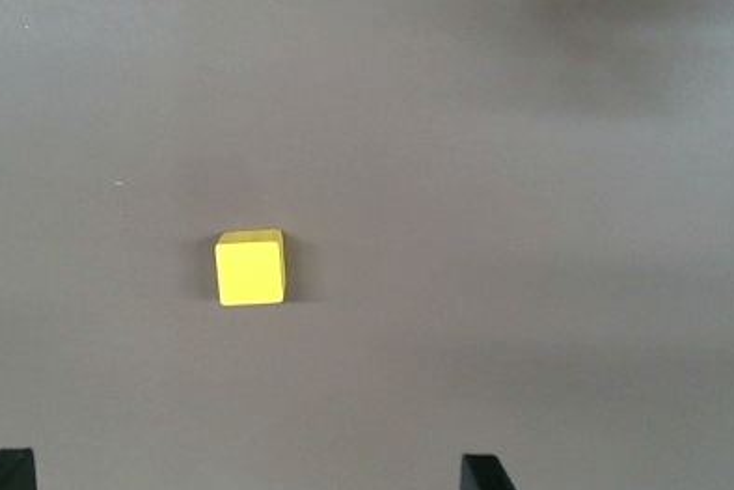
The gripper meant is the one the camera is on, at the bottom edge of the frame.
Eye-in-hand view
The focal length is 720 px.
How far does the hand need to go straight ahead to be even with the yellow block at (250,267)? 15.4in
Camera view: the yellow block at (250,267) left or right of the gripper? left
